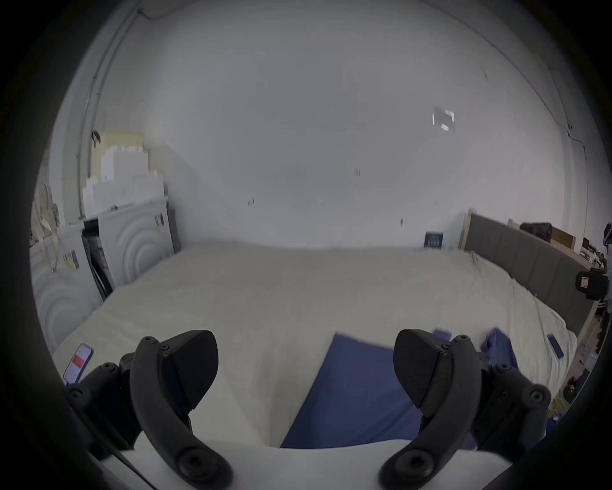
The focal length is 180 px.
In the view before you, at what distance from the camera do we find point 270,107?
87.0cm

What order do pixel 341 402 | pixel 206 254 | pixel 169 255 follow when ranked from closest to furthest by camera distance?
pixel 341 402
pixel 206 254
pixel 169 255

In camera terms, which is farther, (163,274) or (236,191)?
(236,191)

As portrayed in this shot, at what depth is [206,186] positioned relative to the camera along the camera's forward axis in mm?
1040

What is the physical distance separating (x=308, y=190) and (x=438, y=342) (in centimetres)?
105.2

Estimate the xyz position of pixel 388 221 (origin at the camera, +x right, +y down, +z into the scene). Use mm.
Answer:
(531, -157, 1094)

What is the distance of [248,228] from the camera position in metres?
1.129

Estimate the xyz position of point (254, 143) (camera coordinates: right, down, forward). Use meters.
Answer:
(-0.317, -0.619, 0.951)

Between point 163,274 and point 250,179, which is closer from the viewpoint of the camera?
point 163,274

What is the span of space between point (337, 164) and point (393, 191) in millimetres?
395

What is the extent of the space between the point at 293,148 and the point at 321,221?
474 millimetres

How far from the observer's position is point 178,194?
1.054 metres

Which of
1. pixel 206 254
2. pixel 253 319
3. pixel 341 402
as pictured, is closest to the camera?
pixel 341 402

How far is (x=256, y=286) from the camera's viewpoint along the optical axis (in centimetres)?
66.0

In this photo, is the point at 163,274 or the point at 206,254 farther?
the point at 206,254

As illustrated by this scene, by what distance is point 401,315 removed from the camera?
1.653 feet

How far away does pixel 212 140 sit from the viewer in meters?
0.937

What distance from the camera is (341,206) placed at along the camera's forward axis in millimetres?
1071

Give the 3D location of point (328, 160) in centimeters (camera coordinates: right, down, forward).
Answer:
(13.0, -49.8, 98.4)

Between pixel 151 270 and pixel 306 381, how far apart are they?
86.4 cm

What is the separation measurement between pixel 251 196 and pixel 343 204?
22.49 inches

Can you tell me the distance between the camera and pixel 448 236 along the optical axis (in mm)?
1115

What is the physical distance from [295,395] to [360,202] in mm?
1023
